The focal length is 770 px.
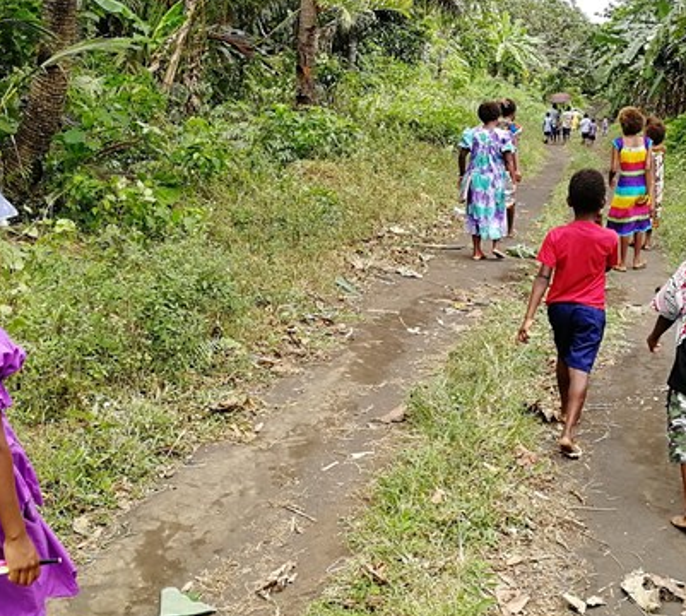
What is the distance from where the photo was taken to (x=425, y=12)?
56.5 ft

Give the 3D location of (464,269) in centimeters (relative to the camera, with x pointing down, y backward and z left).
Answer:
(-41, -805, -129)

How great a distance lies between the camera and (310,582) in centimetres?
334

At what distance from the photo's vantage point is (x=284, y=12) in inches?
621

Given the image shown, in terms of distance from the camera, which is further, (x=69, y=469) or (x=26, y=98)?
(x=26, y=98)

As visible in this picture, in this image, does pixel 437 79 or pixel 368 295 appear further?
pixel 437 79

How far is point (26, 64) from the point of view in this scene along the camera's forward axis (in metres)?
7.25

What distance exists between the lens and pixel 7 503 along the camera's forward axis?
88.2 inches

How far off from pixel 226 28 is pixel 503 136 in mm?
5682

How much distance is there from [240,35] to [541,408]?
9210 millimetres

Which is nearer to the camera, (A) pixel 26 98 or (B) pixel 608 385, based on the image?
(B) pixel 608 385

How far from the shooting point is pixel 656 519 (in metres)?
3.76

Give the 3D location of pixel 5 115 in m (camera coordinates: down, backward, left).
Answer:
(-1.65, -6.74, 2.87)

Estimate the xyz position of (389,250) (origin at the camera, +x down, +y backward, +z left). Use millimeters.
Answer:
(-622, -8295, -508)

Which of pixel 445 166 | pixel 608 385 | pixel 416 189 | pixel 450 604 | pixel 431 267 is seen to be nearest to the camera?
pixel 450 604

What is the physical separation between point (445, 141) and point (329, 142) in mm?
4021

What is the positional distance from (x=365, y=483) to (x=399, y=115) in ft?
34.2

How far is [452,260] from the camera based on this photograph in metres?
8.34

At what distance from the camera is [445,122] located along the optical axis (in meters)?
14.2

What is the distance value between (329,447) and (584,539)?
155cm

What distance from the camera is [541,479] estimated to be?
161 inches

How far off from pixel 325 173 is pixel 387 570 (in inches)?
283

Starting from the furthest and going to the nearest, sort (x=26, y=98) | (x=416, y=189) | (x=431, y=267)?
(x=416, y=189) > (x=431, y=267) > (x=26, y=98)
